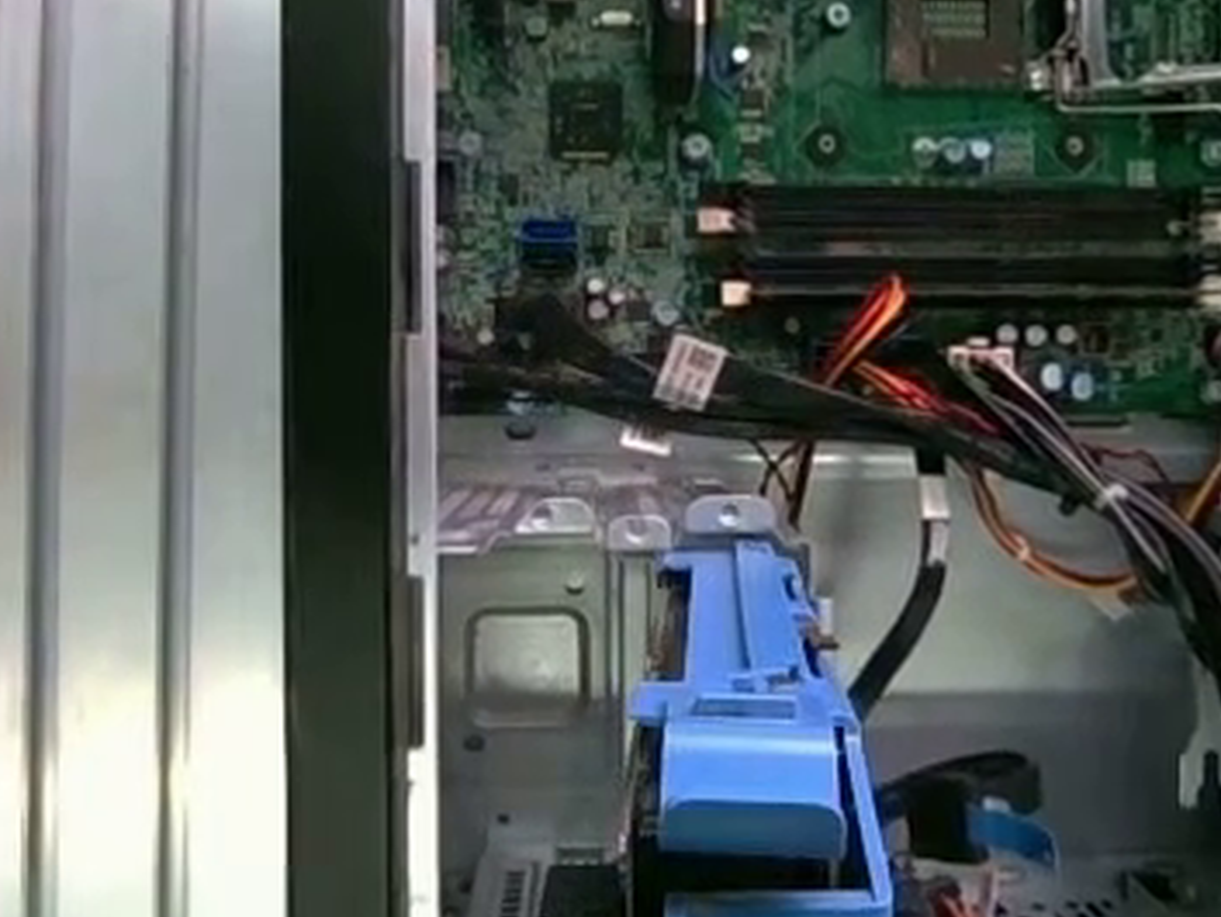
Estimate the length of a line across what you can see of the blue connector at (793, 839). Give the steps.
Real span ≈ 2.2 cm
Edge pixels: (660, 848), (881, 834)
Span in the image = √((881 − 660)² + (848 − 834)²) = 221 px
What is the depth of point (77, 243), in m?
0.411
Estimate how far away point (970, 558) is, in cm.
42.6
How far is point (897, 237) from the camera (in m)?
0.399
